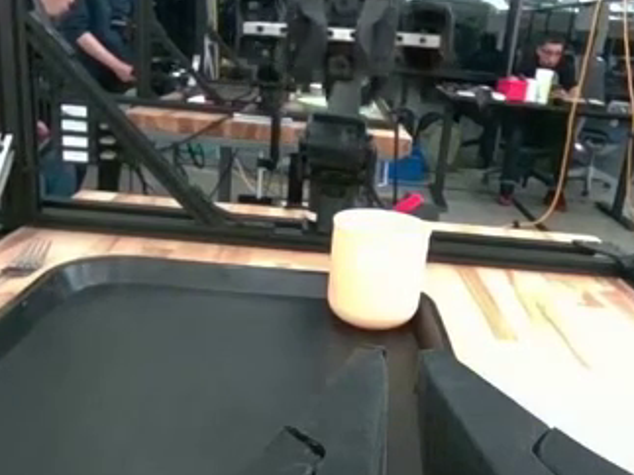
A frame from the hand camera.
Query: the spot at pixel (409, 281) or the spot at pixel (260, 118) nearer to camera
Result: The spot at pixel (409, 281)
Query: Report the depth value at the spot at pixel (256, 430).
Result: 411 millimeters
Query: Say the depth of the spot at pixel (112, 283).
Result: 617 millimeters
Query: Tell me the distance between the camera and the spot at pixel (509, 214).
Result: 4042 millimeters
